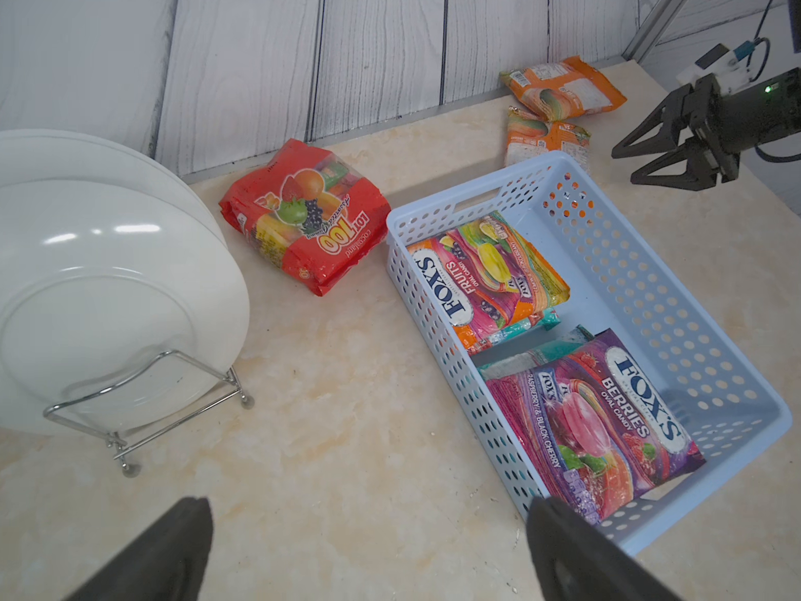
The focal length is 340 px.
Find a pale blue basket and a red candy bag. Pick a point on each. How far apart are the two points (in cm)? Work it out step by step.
Pale blue basket: pixel (629, 296), depth ~ 39.6 cm
Red candy bag: pixel (311, 212), depth ~ 38.7 cm
Offset in the image plane ~ 37.3 cm
Depth offset = 39.6 - 38.7 = 0.9 cm
Distance = sqrt(offset in the image plane**2 + depth offset**2) = sqrt(37.3**2 + 0.9**2) = 37.3 cm
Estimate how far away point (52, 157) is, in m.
0.202
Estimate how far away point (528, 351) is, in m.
0.364
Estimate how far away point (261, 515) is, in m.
0.314
